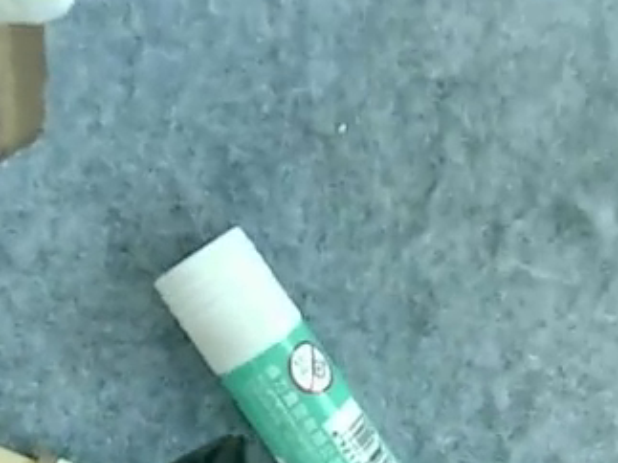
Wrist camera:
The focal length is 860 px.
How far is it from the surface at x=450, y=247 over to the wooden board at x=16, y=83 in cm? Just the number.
9.2
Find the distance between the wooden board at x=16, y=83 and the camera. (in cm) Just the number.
16.7
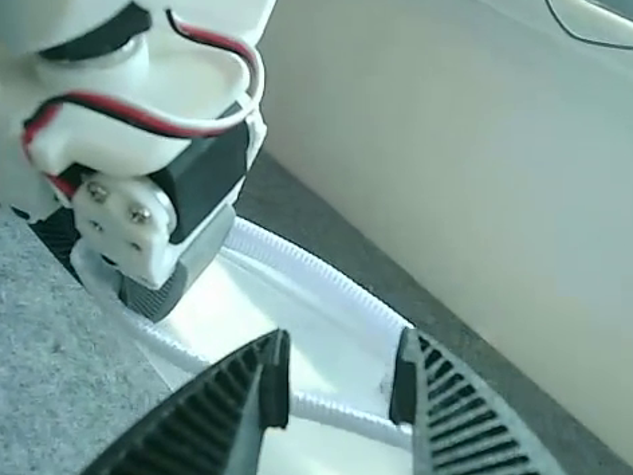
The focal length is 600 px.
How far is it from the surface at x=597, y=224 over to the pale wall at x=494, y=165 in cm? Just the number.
9.4
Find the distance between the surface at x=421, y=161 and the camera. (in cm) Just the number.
54.0
